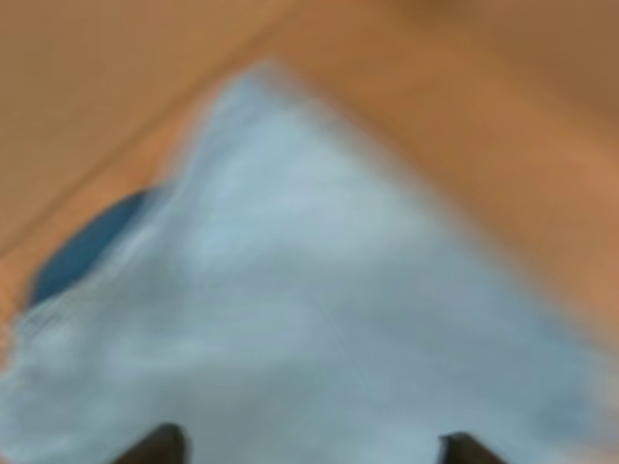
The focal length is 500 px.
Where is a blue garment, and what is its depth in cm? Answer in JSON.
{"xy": [79, 259], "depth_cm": 32.7}
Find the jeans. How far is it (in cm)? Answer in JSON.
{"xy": [317, 305], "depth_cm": 31.7}
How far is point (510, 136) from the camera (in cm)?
37.0
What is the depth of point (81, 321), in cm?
31.5
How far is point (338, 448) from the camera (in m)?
0.287
